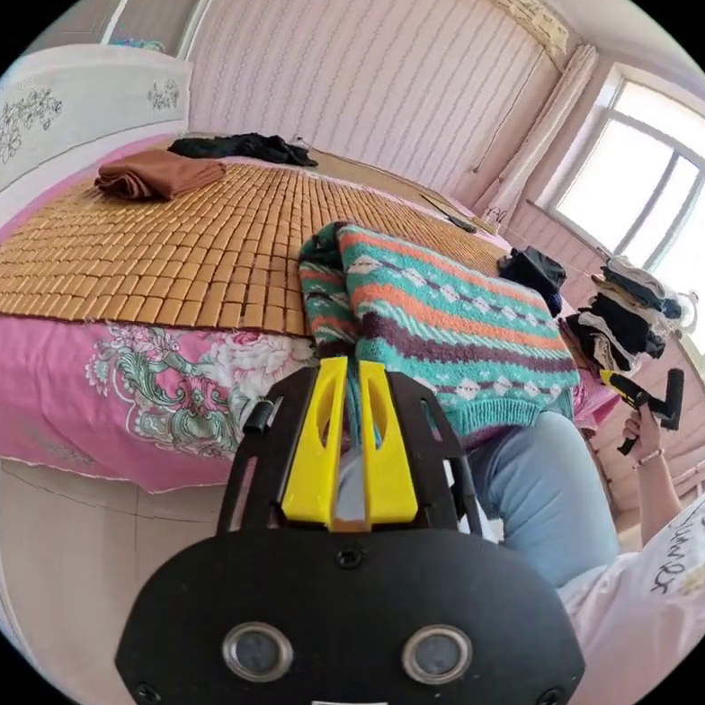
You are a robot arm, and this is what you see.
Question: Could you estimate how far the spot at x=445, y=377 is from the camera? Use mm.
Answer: 296 mm

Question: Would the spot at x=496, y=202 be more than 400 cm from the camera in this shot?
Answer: No

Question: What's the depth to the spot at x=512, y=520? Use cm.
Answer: 32.5 cm

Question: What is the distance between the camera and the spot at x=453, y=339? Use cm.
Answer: 32.3 cm

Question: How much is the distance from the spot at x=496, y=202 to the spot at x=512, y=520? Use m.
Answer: 2.380 m

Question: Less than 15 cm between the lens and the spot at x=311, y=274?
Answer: No

